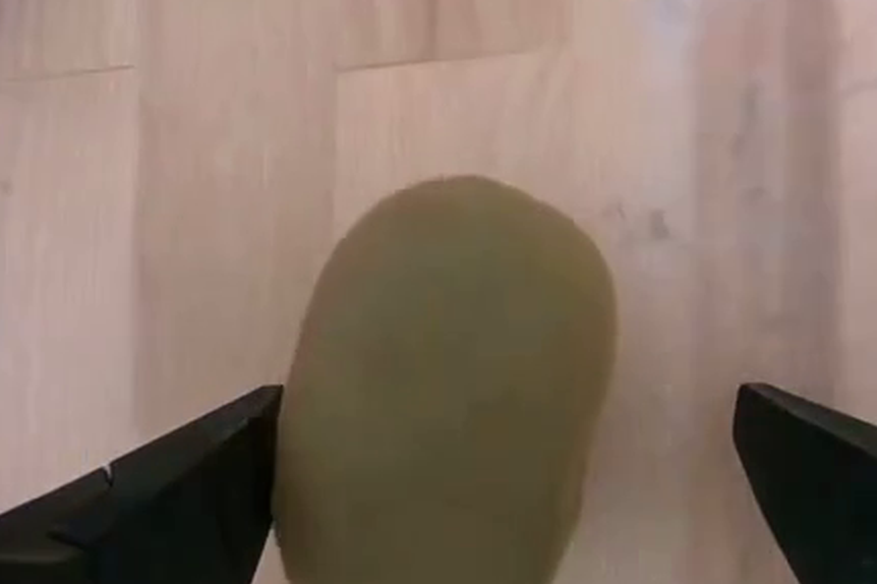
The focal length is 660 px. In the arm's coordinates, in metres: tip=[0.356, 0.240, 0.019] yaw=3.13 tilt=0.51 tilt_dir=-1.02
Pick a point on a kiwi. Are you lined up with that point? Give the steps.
Kiwi: pixel (444, 414)
Where the gripper would land: (509, 411)
Offset right in the picture ≈ -0.004 m
Offset up in the picture ≈ 0.002 m
Picture right, in the arm's axes = (cos(yaw), sin(yaw)) = (cos(3.13), sin(3.13)) = (-1.000, 0.012)
Picture up, in the arm's axes = (-sin(yaw), cos(yaw)) = (-0.012, -1.000)
Move = offset right * picture right + offset up * picture up = -0.004 * (-1.000, 0.012) + 0.002 * (-0.012, -1.000) = (0.004, -0.002) m
Target = tip + move = (0.356, 0.240) + (0.004, -0.002) = (0.360, 0.238) m
Length of the move = sqrt(0.004^2 + (-0.002)^2) = 0.004 m
Lined up (within 0.02 m)? 0.004 < 0.02, so yes
